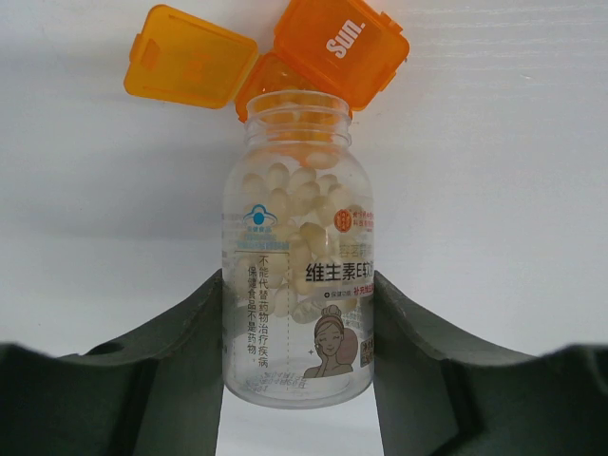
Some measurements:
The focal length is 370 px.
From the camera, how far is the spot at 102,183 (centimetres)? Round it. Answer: 19
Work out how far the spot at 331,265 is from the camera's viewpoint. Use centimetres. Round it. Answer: 11
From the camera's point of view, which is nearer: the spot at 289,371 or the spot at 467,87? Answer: spot at 289,371
